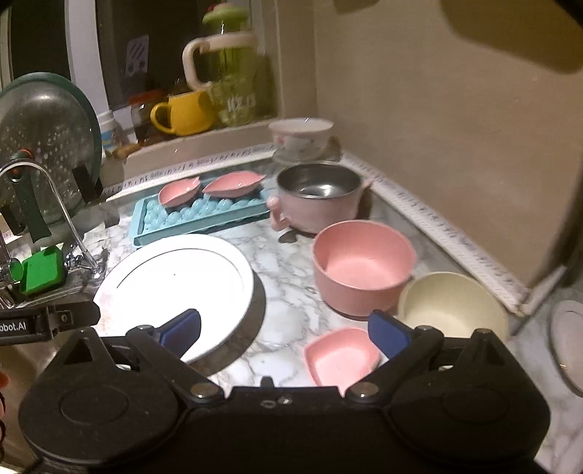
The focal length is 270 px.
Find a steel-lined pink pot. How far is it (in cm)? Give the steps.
Position in the image: (324, 198)
Edge pixels: (278, 194), (359, 201)
Size in the image = sqrt((359 - 278)^2 + (201 - 194)^2) = 81 px
Physical size: about 11.1 cm
Distance = focal length * physical size / size in the image = 270 * 11.1 / 81 = 37.0 cm
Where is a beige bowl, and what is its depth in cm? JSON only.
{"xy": [448, 302], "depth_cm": 25.0}
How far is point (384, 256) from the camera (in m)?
0.317
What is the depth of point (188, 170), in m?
0.486
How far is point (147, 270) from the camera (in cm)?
33.5
